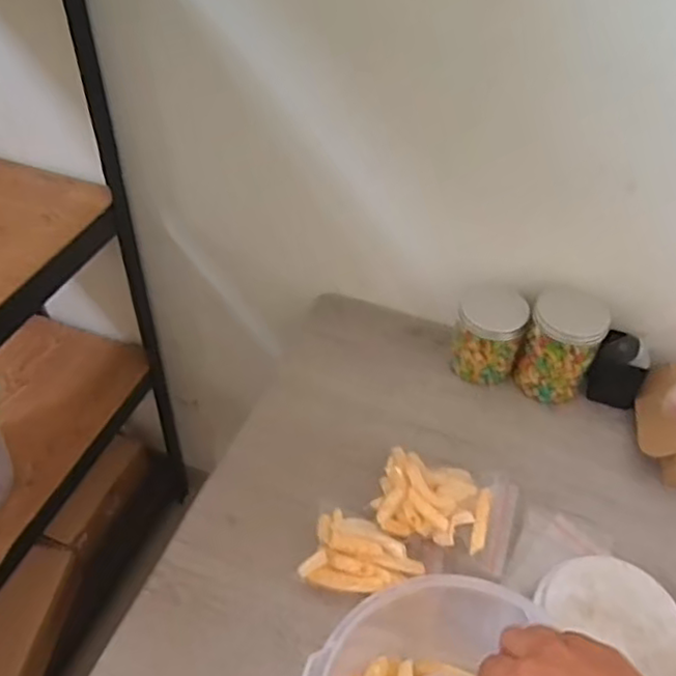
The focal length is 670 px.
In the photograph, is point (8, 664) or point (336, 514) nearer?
point (336, 514)

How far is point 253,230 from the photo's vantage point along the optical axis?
0.98m

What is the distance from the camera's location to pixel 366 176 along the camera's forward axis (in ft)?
2.89

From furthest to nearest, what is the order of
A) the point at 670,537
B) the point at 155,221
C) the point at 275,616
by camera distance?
the point at 155,221
the point at 670,537
the point at 275,616

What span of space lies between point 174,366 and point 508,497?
2.466 feet

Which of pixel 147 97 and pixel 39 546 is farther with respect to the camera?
pixel 39 546

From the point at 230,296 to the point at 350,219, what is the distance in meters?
0.28

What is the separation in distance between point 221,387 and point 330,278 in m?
0.41

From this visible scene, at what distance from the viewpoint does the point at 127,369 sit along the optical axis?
4.152 feet

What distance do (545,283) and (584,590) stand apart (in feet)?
1.23

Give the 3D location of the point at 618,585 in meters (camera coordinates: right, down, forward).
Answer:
(0.284, 0.251, 0.684)

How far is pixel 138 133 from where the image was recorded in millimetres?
931

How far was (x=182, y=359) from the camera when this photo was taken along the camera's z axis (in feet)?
4.10

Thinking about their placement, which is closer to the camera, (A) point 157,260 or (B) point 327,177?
(B) point 327,177

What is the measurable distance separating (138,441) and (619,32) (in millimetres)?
1161

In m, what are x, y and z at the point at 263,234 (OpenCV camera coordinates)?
(-0.108, -0.150, 0.981)

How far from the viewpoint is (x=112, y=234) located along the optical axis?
1063 mm

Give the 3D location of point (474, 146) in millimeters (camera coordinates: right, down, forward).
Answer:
(169, -237, 834)

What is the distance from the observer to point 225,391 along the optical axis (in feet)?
4.28

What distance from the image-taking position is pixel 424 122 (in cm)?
84.0

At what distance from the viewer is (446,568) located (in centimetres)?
71.8

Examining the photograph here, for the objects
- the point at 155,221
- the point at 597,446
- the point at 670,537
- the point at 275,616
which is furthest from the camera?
the point at 155,221

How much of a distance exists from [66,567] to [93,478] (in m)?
0.17
